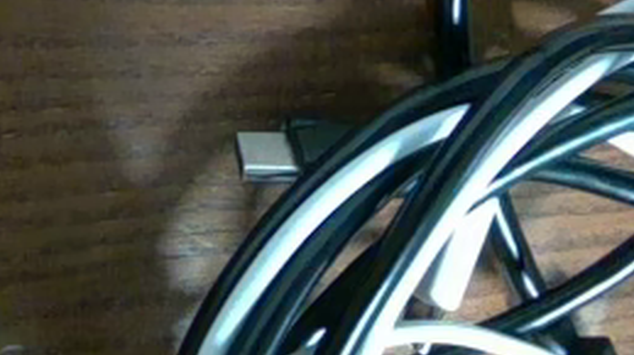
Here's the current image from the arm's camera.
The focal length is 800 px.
the spot at pixel (554, 272) distance from lens: 136 millimeters
distance from camera to the spot at pixel (1, 353): 93 millimeters
the spot at pixel (255, 321) depth from viewpoint: 93 millimeters
camera-to-spot at pixel (419, 162) distance: 99 millimeters
